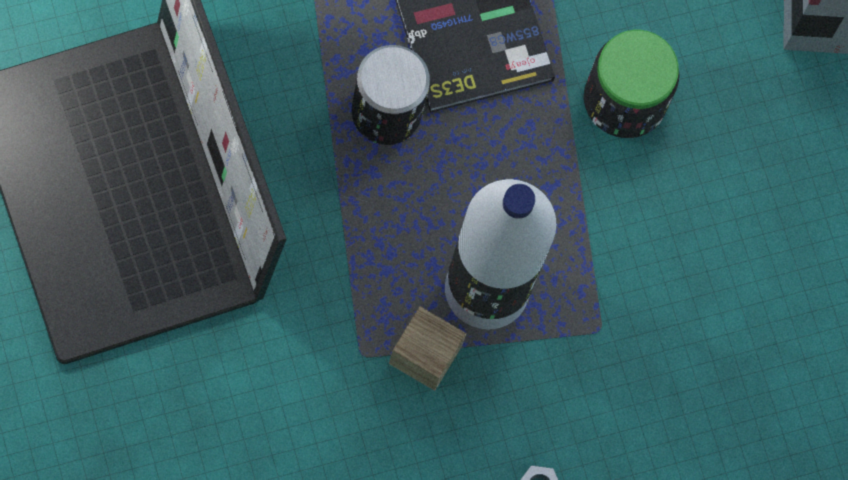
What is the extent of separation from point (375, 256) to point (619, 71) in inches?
12.44

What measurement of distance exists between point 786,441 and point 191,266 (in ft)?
2.092

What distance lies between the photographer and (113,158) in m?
3.281

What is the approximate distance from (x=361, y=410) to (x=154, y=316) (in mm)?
232

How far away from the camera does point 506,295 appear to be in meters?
3.150

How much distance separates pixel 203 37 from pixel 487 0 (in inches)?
14.56

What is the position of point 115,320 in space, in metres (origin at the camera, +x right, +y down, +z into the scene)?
(-0.314, 0.082, 3.232)

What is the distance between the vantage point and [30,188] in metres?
3.265

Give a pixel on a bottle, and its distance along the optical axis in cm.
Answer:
(499,253), 304.0 cm

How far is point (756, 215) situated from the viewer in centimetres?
333.3

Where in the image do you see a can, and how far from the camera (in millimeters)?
(390, 94), 3221 millimeters

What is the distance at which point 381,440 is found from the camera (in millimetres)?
3231

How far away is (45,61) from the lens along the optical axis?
3306mm

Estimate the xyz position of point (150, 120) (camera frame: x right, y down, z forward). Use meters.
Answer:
(-0.284, -0.124, 3.297)

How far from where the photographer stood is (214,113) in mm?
3183

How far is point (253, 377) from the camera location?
3239 mm
